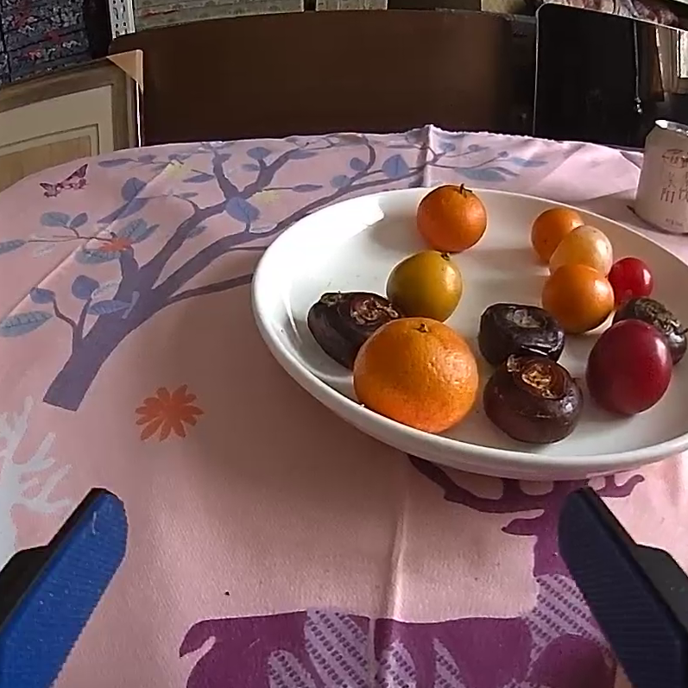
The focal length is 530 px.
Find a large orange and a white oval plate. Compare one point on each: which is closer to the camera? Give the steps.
Large orange: at (413, 373), depth ≈ 18.4 cm
White oval plate: at (350, 244), depth ≈ 32.3 cm
Depths: 18.4 < 32.3
Closer: large orange
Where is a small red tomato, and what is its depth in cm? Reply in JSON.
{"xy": [633, 280], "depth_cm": 27.2}
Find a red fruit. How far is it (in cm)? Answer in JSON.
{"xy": [628, 365], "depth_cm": 19.9}
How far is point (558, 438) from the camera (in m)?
0.19
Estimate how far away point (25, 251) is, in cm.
37.0
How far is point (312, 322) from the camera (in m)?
0.24
